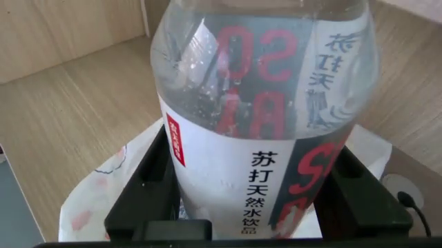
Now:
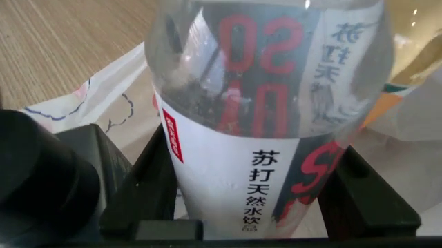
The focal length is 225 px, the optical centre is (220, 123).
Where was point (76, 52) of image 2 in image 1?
[109, 122]
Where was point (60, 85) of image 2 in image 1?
[101, 146]
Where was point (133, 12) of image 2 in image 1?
[146, 91]
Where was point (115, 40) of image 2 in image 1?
[135, 113]
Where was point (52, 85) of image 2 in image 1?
[96, 146]
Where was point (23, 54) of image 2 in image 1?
[75, 124]
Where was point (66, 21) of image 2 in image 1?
[101, 100]
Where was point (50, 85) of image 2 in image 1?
[94, 146]
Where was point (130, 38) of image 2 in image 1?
[145, 111]
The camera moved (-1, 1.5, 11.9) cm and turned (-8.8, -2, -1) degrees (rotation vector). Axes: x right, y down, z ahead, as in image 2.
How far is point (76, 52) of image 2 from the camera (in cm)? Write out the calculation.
In image 1: (109, 122)
Lens distortion: small
With the camera's turn undone = (109, 122) rotated by (8.8, 2, 1) degrees = (118, 86)
Shift in x = 118 - 76 = 42 px
Pixels from centre = 118 - 220 = -102 px
Depth = (focal length × move right - pixels from centre × move ahead) / shift = (225 × (-1) - (-102) × 11.9) / 42 = (-225 - (-1213.8)) / 42 = 988.8 / 42 = 23.5 cm
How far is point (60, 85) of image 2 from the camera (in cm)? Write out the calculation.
In image 1: (101, 146)
Lens distortion: small
With the camera's turn undone = (101, 146) rotated by (8.8, 2, 1) degrees = (111, 109)
Shift in x = 111 - 60 = 51 px
Pixels from centre = 111 - 220 = -109 px
Depth = (focal length × move right - pixels from centre × move ahead) / shift = (225 × (-1) - (-109) × 11.9) / 51 = (-225 - (-1297.1)) / 51 = 1072.1 / 51 = 21.0 cm
